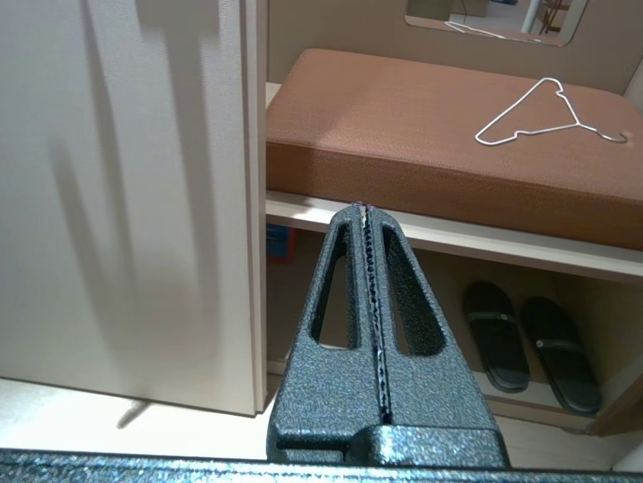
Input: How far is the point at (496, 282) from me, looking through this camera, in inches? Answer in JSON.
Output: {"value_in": 40.9}
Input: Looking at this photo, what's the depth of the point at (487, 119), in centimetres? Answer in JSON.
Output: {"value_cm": 73.3}
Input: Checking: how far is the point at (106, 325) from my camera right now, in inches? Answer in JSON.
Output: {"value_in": 27.2}
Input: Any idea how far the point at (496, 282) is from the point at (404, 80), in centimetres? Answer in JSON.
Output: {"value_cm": 52.4}
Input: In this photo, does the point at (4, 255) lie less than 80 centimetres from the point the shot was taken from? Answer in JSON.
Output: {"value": true}
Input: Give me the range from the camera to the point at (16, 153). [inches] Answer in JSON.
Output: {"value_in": 19.8}
